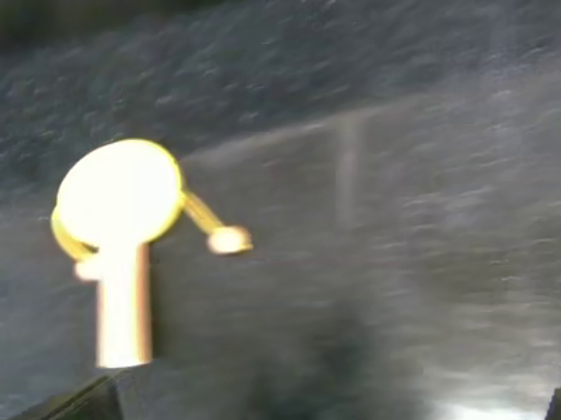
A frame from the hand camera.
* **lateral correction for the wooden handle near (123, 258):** left
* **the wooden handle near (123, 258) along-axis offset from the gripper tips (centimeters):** 8.9
